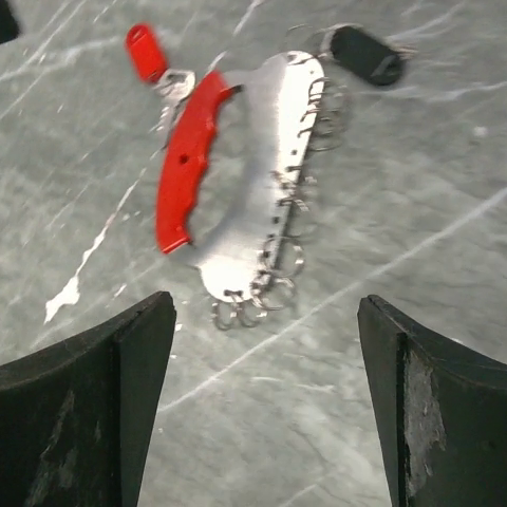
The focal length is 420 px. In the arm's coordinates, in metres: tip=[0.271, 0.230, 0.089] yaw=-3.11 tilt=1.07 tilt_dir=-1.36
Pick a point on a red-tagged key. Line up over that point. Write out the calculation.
Red-tagged key: at (149, 60)
Going straight down, the gripper lands at: (322, 303)
Gap right in the image ≈ -0.115 m
Gap up in the image ≈ 0.162 m
Image right, in the arm's axes = (cos(yaw), sin(yaw)) = (cos(-3.11), sin(-3.11)) = (-1.000, -0.032)
Image up, in the arm's axes = (-sin(yaw), cos(yaw)) = (0.032, -1.000)
Move = gap right × image right + gap up × image up = -0.115 × (-1.000, -0.032) + 0.162 × (0.032, -1.000) = (0.120, -0.158) m
Target = tip + move = (0.271, 0.230) + (0.120, -0.158) = (0.391, 0.072) m
Length of the move = √(0.120² + (-0.158)²) = 0.198 m
Lined up already (within 0.02 m)? 0.198 ≥ 0.02, so no
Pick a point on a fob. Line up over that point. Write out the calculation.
Fob: at (357, 52)
Going straight down, the gripper lands at: (322, 303)
Gap right in the image ≈ 0.022 m
Gap up in the image ≈ 0.141 m
Image right, in the arm's axes = (cos(yaw), sin(yaw)) = (cos(-3.11), sin(-3.11)) = (-1.000, -0.032)
Image up, in the arm's axes = (-sin(yaw), cos(yaw)) = (0.032, -1.000)
Move = gap right × image right + gap up × image up = 0.022 × (-1.000, -0.032) + 0.141 × (0.032, -1.000) = (-0.017, -0.142) m
Target = tip + move = (0.271, 0.230) + (-0.017, -0.142) = (0.254, 0.088) m
Length of the move = √((-0.017)² + (-0.142)²) = 0.143 m
Lined up already (within 0.02 m)? 0.143 ≥ 0.02, so no
